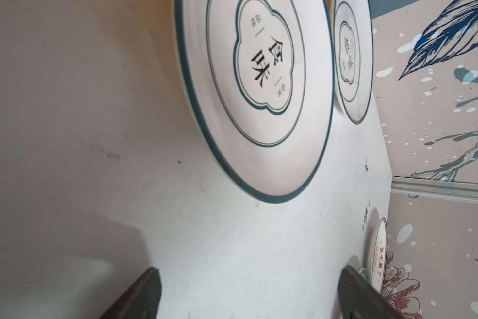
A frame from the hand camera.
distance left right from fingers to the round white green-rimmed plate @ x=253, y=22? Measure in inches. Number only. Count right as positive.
+0.2
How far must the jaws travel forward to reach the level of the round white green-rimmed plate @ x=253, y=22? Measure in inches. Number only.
4.0
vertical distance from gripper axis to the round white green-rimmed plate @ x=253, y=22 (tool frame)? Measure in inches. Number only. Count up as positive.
+3.7
